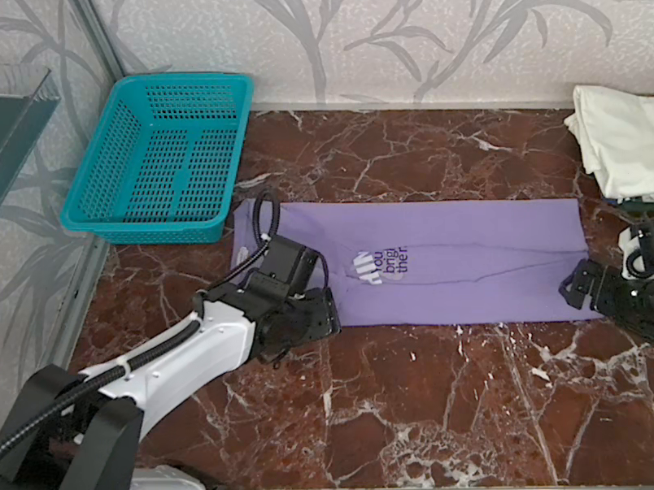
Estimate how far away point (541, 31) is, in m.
1.16
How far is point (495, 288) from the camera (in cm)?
98.2
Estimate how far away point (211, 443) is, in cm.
82.8
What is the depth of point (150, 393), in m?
0.48
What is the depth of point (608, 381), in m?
0.88
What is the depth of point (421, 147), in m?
1.18
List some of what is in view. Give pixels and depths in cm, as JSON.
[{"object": "teal plastic basket", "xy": [163, 165], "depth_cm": 114.3}]
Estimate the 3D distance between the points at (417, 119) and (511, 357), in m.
0.52
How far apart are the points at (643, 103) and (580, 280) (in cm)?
49.9
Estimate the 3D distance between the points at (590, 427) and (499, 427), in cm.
12.8
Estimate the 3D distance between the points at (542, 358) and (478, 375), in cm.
10.3
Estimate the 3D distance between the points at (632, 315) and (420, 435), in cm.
33.3
